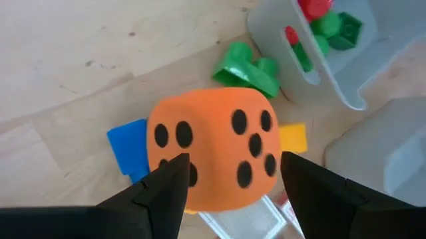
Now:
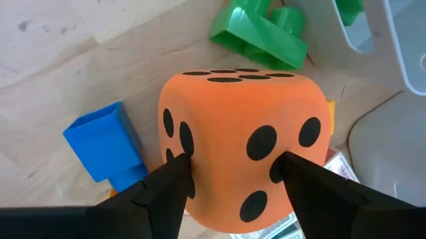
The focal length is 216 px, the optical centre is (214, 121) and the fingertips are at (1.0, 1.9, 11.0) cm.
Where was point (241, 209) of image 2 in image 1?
[238, 175]
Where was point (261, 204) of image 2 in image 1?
[249, 172]
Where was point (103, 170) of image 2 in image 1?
[130, 164]
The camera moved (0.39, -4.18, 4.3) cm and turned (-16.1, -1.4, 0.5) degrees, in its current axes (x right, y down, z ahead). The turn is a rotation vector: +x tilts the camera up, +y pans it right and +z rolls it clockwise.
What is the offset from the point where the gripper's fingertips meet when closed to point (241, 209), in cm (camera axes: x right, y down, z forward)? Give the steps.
Same point in image 1: (238, 175)
Lens distortion: small
Without the rotation = (238, 175) rotated by (16.1, 1.4, -0.5) degrees = (243, 113)
Parallax in y = 113 - 209 = -96 px
Pixels from centre = 113 - 121 = -8 px
Depth = (focal length × move down - pixels from centre × move ahead) / parallax = (216 × (-4.18) - (-8) × 4.3) / (-96) = (-902.88 - (-34.4)) / (-96) = -868.48 / (-96) = 9.0 cm
Right of the camera = (x - centre x) × depth / focal length = (241 - 214) × 9.0 / 216 = 1.1 cm
Down from the camera = (y - centre y) × depth / focal length = (209 - 121) × 9.0 / 216 = 3.7 cm
From the fingertips = (right, down, depth) - fingertips = (1.1, 3.7, 9.0) - (1.0, 1.9, 11.0) = (0.1, 1.8, -2.0) cm
Between the fingers? maybe
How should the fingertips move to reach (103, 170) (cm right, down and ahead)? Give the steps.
Same point in image 1: (130, 164)
Lens distortion: small
Without the rotation = (130, 164) rotated by (16.1, 1.4, -0.5) degrees = (137, 103)
Parallax in y = 103 - 170 = -67 px
Pixels from centre = 103 - 121 = -18 px
Depth = (focal length × move down - pixels from centre × move ahead) / parallax = (216 × (-4.18) - (-18) × 4.3) / (-67) = (-902.88 - (-77.4)) / (-67) = -825.48 / (-67) = 12.3 cm
Right of the camera = (x - centre x) × depth / focal length = (103 - 214) × 12.3 / 216 = -6.3 cm
Down from the camera = (y - centre y) × depth / focal length = (170 - 121) × 12.3 / 216 = 2.8 cm
From the fingertips = (right, down, depth) - fingertips = (-6.3, 2.8, 12.3) - (1.0, 1.9, 11.0) = (-7.3, 0.9, 1.3) cm
Between the fingers? no
